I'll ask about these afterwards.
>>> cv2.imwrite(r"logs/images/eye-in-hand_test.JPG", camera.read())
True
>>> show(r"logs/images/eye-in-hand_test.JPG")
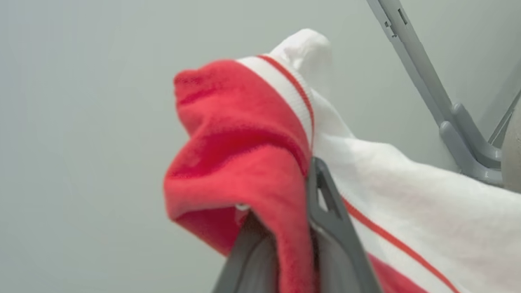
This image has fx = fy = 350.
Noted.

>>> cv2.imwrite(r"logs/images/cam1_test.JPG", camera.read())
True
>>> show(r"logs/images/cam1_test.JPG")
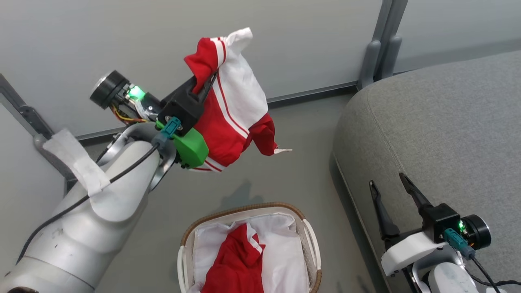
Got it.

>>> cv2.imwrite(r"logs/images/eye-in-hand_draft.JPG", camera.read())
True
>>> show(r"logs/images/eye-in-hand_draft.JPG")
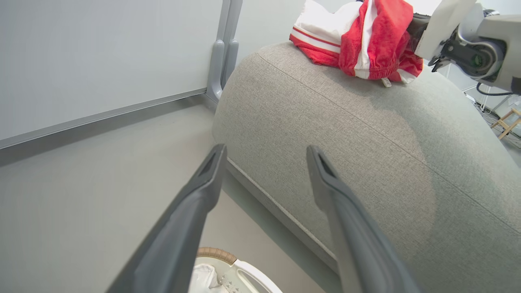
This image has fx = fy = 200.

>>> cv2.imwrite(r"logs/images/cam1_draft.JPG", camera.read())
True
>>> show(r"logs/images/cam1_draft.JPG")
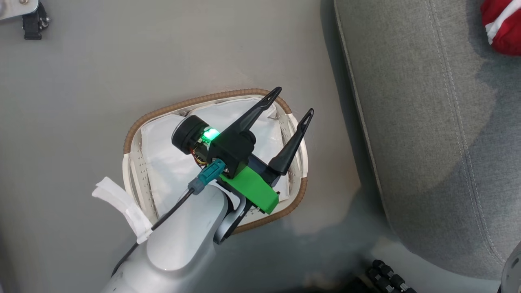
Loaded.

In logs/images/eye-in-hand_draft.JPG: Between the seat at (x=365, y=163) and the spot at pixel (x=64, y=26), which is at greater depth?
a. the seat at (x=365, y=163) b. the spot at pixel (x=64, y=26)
b.
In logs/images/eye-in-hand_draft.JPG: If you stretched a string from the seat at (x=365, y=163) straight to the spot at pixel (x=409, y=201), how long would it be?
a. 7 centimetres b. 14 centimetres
a.
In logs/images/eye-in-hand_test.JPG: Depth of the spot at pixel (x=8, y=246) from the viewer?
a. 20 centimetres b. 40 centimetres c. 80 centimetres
b.
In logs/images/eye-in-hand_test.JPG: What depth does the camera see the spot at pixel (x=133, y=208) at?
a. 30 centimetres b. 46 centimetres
b.
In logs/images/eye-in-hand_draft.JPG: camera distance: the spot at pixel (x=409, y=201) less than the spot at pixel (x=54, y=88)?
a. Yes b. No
a.
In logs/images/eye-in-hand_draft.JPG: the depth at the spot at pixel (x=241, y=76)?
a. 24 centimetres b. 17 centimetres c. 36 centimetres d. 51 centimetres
c.
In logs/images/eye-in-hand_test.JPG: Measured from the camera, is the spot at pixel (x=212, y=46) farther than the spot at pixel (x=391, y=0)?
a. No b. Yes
a.
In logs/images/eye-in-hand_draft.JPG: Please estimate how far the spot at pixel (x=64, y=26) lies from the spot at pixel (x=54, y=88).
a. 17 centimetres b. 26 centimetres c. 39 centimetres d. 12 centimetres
d.
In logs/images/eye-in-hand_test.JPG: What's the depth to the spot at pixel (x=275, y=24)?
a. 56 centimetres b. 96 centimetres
a.
